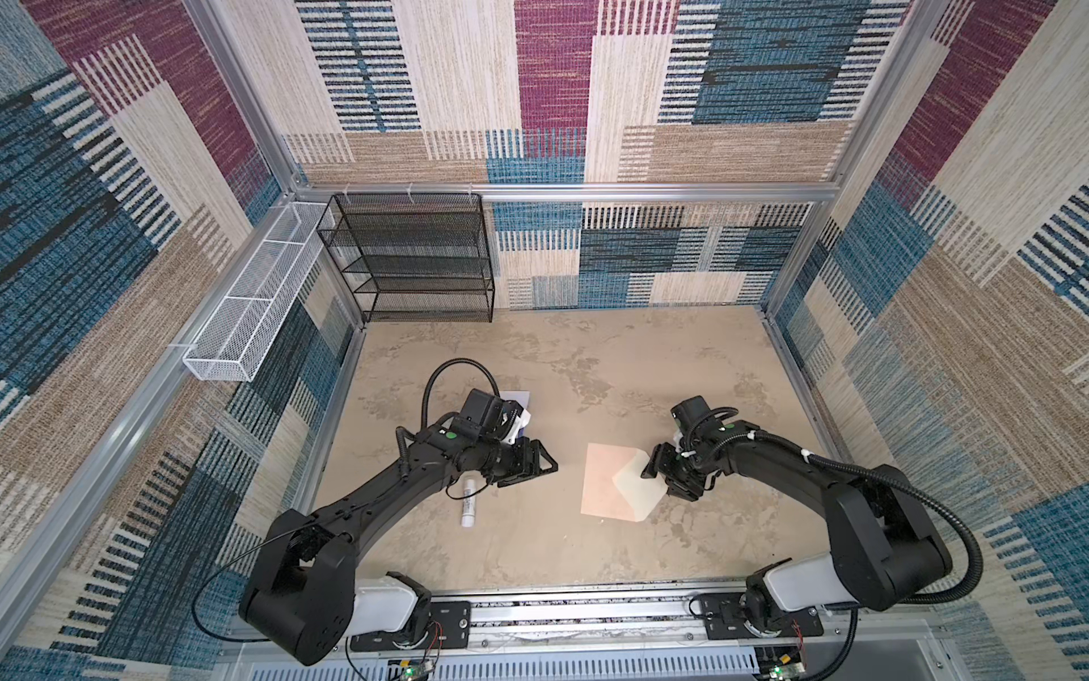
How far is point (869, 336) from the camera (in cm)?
88.9
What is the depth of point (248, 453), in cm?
81.0
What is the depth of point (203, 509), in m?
0.711
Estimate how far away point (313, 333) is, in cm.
104.4
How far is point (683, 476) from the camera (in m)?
0.782
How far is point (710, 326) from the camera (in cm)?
118.9
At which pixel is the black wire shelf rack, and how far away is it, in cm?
(405, 256), 111.7 cm
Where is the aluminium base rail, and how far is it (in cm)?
(697, 631), 74.7 cm
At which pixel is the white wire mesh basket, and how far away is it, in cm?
(233, 343), 71.6 cm
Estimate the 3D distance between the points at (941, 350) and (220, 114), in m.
1.305
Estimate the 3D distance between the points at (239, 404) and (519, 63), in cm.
80.3
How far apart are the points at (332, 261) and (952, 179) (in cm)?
125.8
